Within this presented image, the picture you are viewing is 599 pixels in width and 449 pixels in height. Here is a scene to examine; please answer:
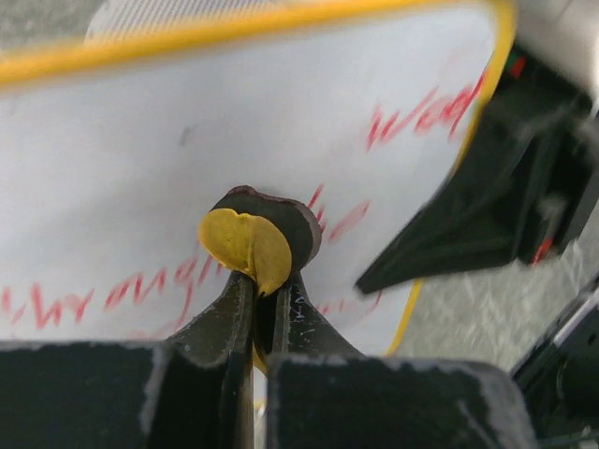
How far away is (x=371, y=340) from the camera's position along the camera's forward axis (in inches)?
11.16

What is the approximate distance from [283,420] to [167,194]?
0.13 meters

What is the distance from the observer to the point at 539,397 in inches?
16.27

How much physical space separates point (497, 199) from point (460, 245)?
2.9 centimetres

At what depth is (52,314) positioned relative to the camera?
0.16m

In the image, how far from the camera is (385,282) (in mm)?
214

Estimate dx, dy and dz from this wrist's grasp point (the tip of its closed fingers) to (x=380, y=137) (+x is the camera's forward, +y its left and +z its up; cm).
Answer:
(0.5, -4.0, 5.1)

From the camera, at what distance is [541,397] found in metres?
0.41

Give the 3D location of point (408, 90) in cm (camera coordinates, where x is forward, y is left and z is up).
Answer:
(14.4, -3.9, 4.8)

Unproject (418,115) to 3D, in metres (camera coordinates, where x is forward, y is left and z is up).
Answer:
(0.153, -0.045, 0.041)

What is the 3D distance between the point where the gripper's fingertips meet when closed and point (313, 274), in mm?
54

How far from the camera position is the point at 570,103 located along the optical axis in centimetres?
14.3

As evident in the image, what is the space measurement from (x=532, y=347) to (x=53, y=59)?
491 mm

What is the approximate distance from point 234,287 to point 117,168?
0.200 feet

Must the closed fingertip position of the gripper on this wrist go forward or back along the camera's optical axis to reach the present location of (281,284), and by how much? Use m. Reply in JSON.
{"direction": "back", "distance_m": 0.033}

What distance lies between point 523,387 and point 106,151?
1.496 ft

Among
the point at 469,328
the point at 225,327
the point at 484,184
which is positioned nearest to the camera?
the point at 225,327

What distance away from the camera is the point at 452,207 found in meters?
0.18

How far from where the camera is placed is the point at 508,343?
1.407ft

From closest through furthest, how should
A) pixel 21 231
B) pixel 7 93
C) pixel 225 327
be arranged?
pixel 225 327 → pixel 7 93 → pixel 21 231

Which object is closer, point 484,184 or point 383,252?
point 484,184

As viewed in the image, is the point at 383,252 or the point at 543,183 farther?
the point at 383,252

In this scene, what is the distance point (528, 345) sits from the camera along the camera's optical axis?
0.44 m

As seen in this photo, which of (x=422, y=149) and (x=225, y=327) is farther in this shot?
(x=422, y=149)

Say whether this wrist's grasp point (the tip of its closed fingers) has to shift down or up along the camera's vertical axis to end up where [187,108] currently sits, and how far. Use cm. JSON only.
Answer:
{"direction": "up", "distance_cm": 5.6}

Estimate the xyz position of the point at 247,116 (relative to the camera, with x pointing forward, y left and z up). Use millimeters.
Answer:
(135, 17, 36)

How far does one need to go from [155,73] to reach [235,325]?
82 mm
